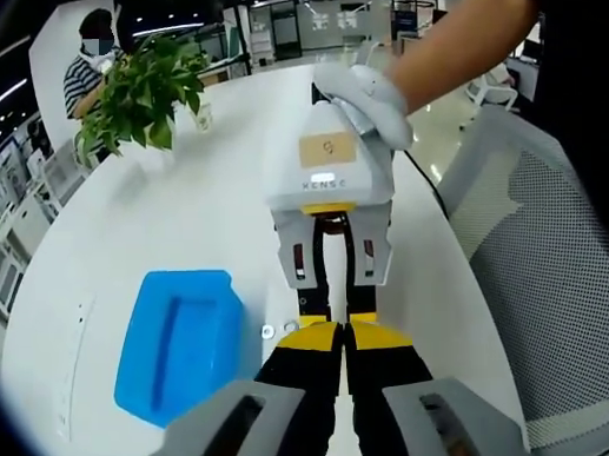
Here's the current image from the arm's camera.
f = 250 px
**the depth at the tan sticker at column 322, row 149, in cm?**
about 10.8 centimeters

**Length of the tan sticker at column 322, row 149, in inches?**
about 1.0 inches

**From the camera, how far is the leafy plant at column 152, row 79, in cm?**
about 35.6 centimeters

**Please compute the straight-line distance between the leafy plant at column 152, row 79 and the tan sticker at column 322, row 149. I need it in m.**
about 0.525 meters

